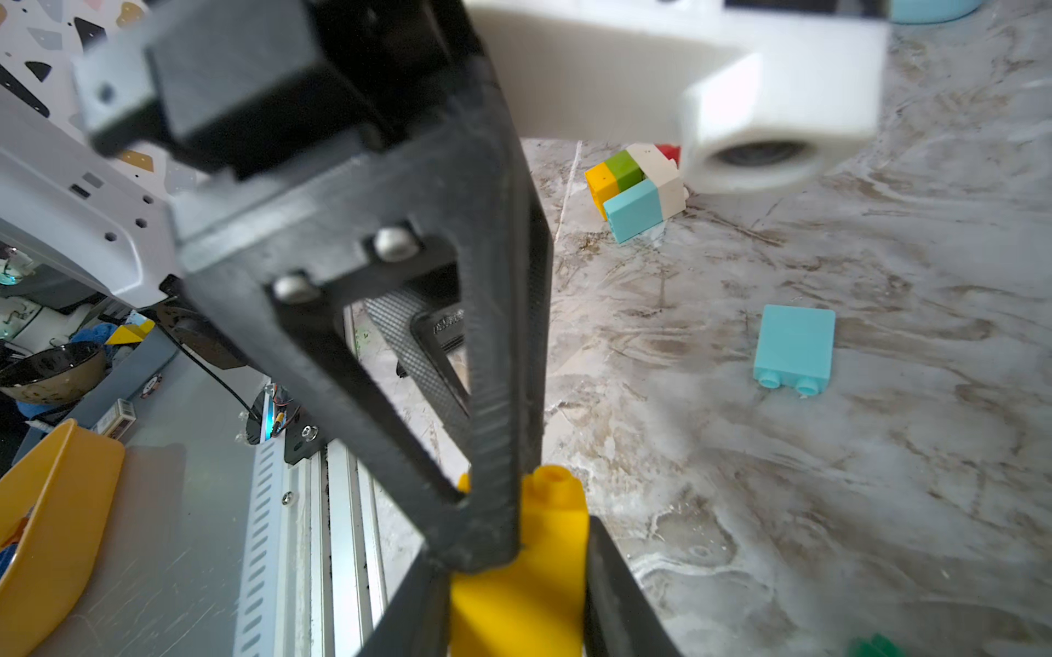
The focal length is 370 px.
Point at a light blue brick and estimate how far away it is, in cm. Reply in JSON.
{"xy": [795, 346], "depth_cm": 19.2}
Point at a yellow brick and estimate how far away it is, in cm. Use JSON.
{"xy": [529, 592], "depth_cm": 7.5}
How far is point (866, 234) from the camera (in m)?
0.221
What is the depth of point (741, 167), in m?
0.081
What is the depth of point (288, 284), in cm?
6.3
